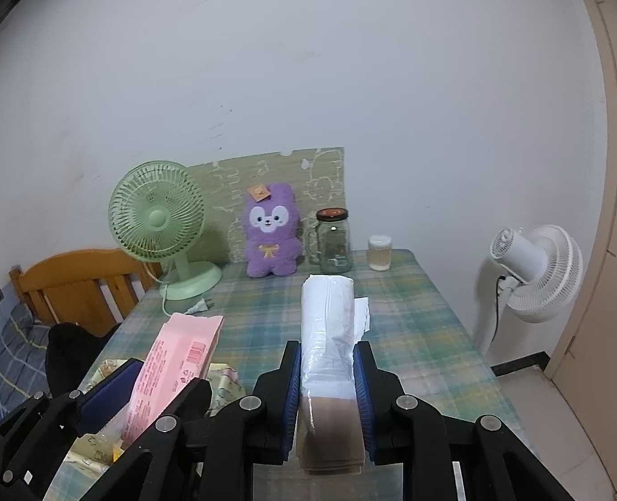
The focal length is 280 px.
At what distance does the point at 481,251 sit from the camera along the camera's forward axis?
0.743 meters

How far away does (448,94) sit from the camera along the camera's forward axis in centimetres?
57.4

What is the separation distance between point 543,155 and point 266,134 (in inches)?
32.94

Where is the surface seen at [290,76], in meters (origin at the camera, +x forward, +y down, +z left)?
(0.573, -0.422, 0.049)

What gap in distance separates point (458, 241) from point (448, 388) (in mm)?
542

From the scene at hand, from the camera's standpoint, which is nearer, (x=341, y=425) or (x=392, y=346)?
(x=341, y=425)

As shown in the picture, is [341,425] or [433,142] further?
[433,142]

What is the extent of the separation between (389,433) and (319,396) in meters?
0.038

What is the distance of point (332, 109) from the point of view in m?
0.607

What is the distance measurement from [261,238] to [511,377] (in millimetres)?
1312

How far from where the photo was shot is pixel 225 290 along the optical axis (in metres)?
0.618

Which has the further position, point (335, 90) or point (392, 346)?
point (335, 90)

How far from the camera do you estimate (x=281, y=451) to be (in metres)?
0.060

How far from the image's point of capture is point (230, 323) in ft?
1.642

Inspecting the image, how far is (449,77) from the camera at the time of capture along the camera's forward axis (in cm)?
55.3

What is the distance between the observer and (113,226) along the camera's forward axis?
0.463m

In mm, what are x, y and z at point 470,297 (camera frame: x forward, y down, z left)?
(808, 147, -542)
